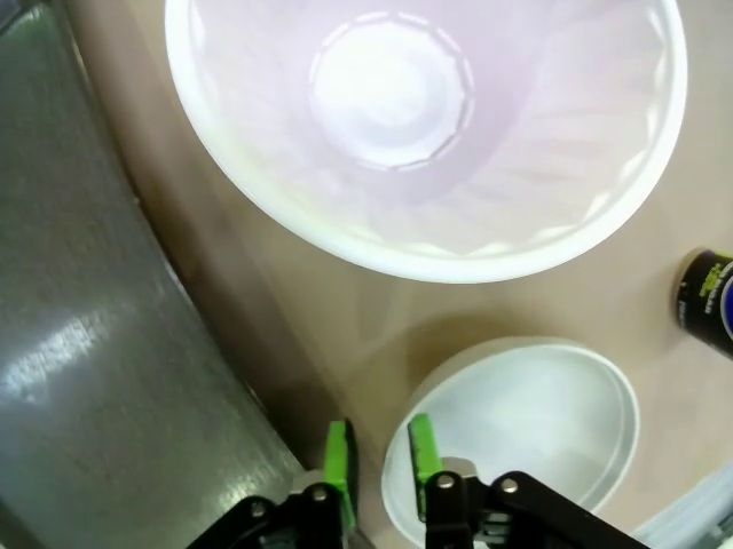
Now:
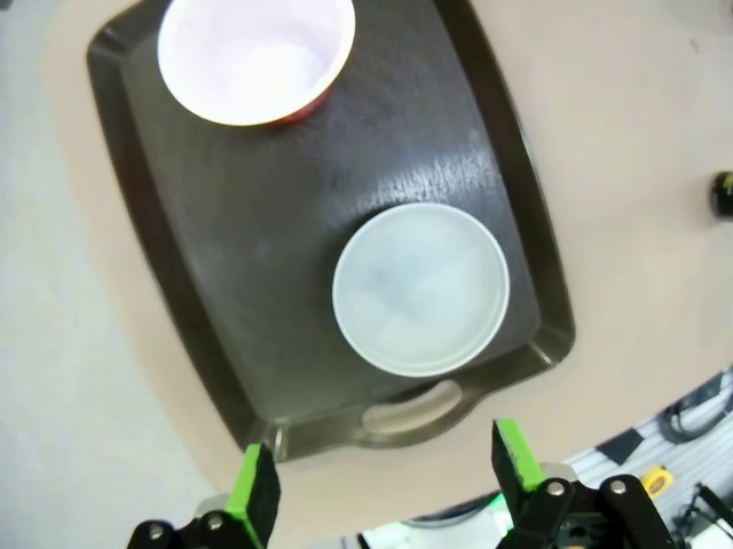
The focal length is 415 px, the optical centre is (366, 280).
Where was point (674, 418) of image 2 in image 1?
hidden
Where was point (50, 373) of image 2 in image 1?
out of view
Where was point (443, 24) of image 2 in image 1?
[93, 121]
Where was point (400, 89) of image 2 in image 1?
[54, 256]
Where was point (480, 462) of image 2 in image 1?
out of view
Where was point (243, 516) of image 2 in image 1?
on the gripper
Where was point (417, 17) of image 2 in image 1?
[58, 123]
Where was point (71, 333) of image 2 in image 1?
out of view
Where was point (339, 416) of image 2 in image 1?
out of view
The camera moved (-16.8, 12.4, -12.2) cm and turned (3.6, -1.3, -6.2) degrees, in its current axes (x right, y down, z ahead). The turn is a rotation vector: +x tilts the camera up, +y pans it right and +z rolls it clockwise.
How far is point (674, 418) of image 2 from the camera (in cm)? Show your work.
Same point in image 1: hidden, so can't triangulate
Depth: about 51.3 cm
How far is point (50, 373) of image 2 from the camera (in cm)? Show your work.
Same point in image 1: out of view, so can't triangulate
Depth: about 48.6 cm
